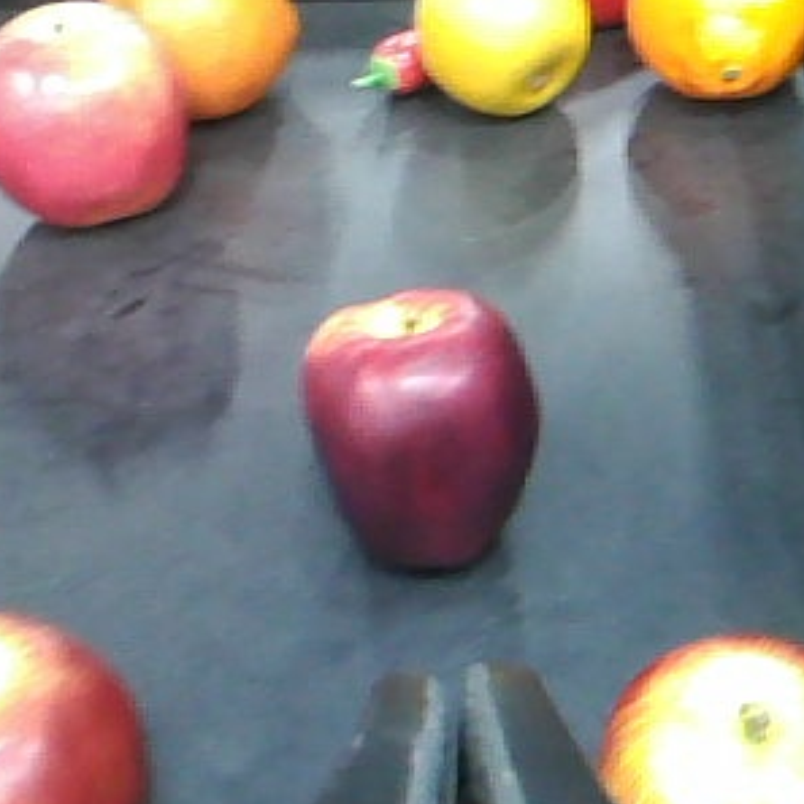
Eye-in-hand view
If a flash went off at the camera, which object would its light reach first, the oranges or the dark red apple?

the dark red apple

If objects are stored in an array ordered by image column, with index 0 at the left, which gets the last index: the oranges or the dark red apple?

the dark red apple

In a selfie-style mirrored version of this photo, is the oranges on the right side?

yes

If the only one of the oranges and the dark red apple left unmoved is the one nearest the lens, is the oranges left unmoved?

no

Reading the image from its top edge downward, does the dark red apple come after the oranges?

yes

